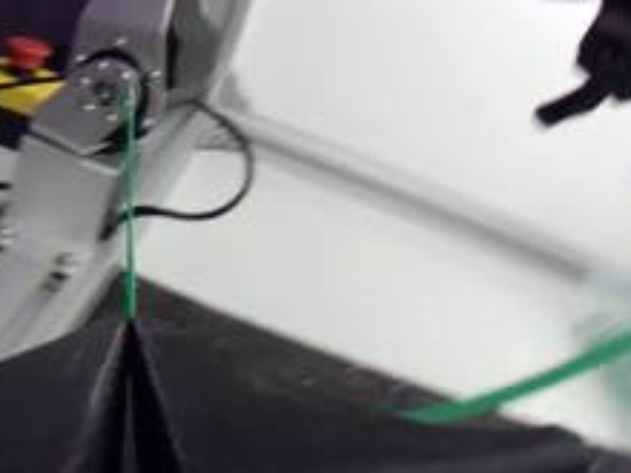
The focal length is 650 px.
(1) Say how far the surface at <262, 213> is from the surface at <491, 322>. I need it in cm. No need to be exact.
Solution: They're about 24 cm apart.
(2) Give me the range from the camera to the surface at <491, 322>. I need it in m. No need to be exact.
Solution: 0.60 m.
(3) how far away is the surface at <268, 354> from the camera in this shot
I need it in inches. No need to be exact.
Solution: Its depth is about 16 in.
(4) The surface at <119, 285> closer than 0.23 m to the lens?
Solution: no
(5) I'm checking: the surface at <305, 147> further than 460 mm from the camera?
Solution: yes
